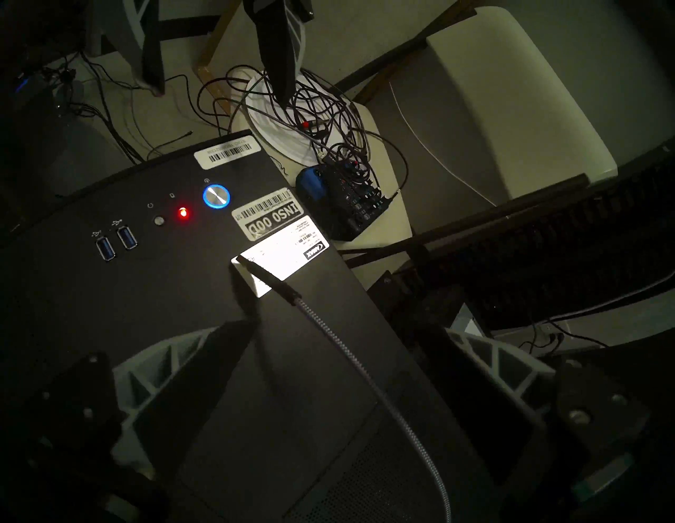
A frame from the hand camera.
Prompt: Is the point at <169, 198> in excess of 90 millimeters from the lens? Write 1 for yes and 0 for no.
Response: 1

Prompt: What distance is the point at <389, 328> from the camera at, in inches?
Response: Depth: 8.2 inches.

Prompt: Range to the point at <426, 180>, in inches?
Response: The point at <426, 180> sits about 37.3 inches away.

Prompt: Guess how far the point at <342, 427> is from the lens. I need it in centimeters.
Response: Estimated at 16.4 centimeters.

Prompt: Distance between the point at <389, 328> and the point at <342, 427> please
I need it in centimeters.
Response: 8.3 centimeters

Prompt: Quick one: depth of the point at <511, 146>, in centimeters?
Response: Maybe 46.0 centimeters.

